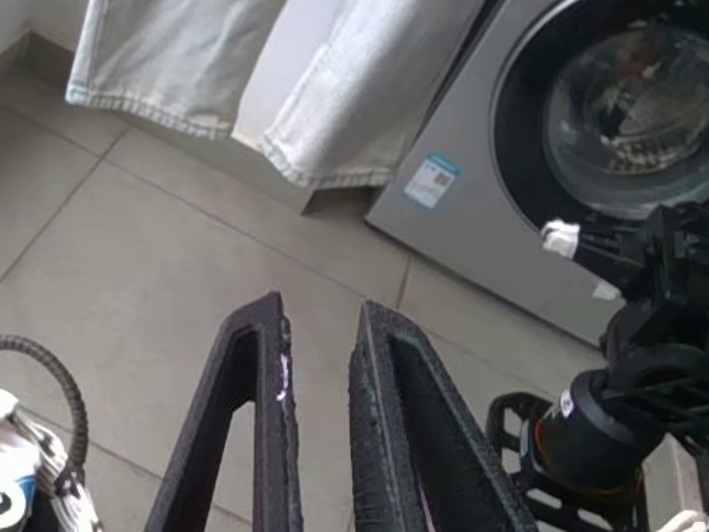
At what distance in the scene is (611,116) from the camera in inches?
67.50

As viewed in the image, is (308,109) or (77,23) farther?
(77,23)

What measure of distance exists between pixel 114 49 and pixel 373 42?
274 millimetres

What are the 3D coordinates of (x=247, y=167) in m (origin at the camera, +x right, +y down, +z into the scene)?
(-0.201, -0.180, 1.731)

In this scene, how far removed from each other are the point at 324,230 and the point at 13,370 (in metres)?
0.72

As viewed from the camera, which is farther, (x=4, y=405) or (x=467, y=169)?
(x=467, y=169)

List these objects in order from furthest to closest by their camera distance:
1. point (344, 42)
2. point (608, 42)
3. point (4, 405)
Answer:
point (608, 42)
point (344, 42)
point (4, 405)

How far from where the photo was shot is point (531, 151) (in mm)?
1634

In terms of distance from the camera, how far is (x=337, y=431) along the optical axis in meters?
1.38

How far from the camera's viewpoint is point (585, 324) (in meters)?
1.80

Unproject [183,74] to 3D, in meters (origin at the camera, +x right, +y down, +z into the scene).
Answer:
(-0.184, -0.202, 0.999)

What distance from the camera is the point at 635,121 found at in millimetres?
1716

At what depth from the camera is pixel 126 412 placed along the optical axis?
1211 millimetres

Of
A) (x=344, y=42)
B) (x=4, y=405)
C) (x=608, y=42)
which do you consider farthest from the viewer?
(x=608, y=42)

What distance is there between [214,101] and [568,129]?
86.0cm

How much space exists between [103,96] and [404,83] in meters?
0.33

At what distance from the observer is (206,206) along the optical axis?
163.8 centimetres

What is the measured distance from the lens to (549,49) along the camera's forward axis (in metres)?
1.56

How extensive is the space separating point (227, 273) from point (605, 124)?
717 millimetres

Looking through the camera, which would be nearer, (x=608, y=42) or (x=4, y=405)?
(x=4, y=405)

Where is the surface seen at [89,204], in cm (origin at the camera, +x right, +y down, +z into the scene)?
(-43.3, -10.1, 148.9)

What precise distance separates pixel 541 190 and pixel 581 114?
159 millimetres

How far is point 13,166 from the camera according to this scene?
4.828 ft
